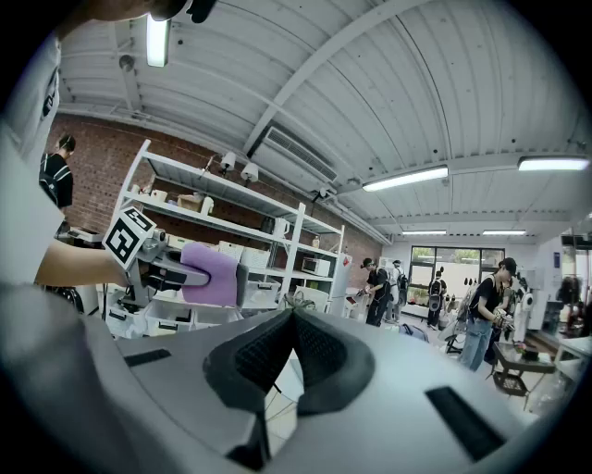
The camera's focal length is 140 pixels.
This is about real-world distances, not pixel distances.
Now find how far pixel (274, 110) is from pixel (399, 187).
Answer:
The vector from pixel (399, 187) to pixel (274, 110) has a length of 8.0 feet.
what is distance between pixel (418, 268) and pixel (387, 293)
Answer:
The estimated distance from pixel (387, 293) to pixel (418, 268) is 10.2 feet.
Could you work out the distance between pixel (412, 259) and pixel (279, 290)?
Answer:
The distance of pixel (412, 259) from pixel (279, 290) is about 17.1 feet.
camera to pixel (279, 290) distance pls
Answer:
The estimated depth of pixel (279, 290) from the camera is 5.7 feet.
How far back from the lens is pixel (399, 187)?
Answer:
The camera is separated from pixel (399, 187) by 7.2 feet.
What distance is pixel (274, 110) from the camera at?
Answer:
The scene depth at pixel (274, 110) is 3.9 feet.
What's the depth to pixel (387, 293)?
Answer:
From the viewpoint of this photo, pixel (387, 293) is 8.0 feet away.
